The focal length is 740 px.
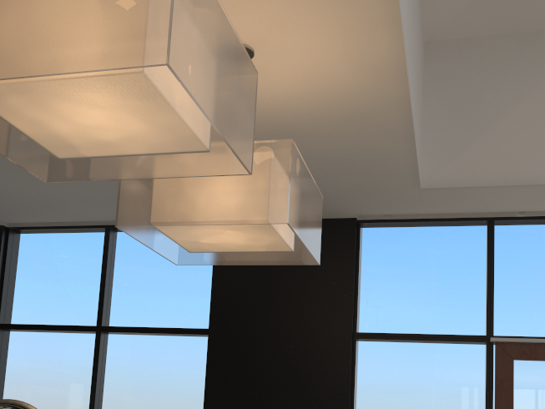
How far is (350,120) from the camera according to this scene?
316cm

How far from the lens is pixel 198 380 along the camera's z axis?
4.53m

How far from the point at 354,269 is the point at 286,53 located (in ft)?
6.69

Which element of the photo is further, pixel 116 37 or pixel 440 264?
pixel 440 264

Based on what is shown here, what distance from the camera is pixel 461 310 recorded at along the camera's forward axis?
14.1ft

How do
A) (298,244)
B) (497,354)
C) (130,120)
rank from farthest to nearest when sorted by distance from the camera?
(497,354) > (298,244) > (130,120)

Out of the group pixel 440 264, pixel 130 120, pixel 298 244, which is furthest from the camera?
pixel 440 264

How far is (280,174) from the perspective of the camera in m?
2.18

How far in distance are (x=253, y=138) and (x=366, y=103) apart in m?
1.32

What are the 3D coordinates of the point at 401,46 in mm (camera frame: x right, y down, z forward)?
(421, -514, 2576)

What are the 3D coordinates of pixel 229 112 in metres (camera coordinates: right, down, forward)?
(-0.09, -0.19, 1.58)

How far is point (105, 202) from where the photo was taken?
443 cm

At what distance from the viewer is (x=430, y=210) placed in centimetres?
431

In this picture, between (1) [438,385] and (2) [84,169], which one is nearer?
(2) [84,169]

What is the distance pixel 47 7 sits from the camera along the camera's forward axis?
1.34 meters

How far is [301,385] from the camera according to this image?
4276mm

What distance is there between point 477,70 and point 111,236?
8.16 feet

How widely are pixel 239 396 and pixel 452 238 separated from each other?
1580mm

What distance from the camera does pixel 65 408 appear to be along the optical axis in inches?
184

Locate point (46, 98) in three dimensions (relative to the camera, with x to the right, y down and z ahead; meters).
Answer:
(-0.44, -0.21, 1.46)

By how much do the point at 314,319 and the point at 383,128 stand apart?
1537 millimetres

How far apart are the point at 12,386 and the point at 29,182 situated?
157 centimetres
